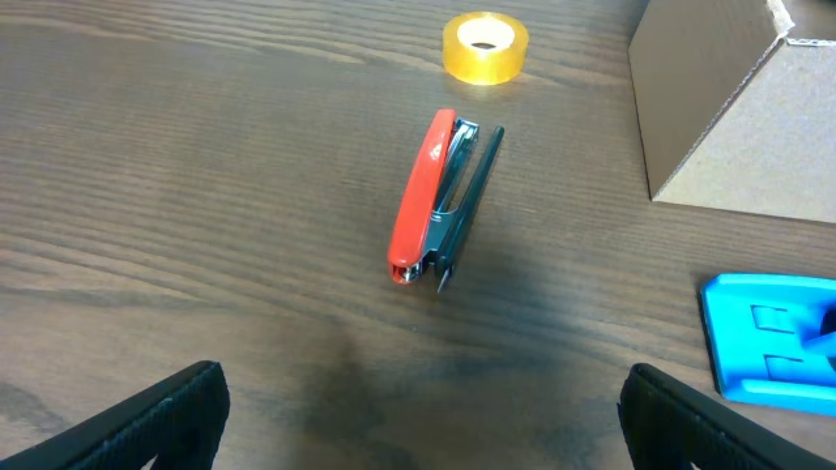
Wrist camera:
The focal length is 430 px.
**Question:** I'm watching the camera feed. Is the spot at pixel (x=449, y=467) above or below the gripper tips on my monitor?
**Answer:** Below.

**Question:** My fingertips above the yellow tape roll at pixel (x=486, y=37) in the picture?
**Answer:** No.

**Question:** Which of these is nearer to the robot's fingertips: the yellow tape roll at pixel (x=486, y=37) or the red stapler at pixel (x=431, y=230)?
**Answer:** The red stapler.

